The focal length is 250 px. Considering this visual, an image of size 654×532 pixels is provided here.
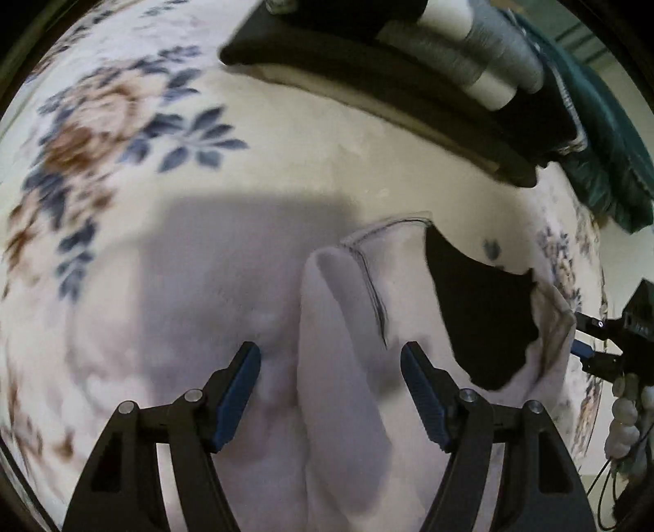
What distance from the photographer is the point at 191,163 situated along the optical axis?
0.335 ft

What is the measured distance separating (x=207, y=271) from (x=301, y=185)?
64 millimetres

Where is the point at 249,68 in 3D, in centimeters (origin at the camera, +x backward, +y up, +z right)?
(-12.3, 14.6, -5.5)

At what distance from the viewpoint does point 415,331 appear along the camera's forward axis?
0.423ft

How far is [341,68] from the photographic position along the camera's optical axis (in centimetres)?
13.4

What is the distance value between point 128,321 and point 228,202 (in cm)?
7.2

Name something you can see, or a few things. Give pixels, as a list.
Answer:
- pale garment (343, 368)

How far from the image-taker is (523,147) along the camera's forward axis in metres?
0.163

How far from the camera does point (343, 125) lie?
14.2 centimetres

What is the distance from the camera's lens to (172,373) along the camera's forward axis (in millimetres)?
86

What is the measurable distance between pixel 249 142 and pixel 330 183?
5.0cm

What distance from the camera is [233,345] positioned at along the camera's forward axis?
9.9 cm

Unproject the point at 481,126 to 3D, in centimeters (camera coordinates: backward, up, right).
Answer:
(-15.9, 13.3, 13.5)

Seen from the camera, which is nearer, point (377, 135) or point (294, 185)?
point (294, 185)

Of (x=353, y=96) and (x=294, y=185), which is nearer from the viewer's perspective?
(x=294, y=185)

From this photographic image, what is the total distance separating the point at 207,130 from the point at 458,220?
0.570 ft

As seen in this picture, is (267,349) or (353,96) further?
(353,96)

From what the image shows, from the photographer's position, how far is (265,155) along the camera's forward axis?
11.8cm
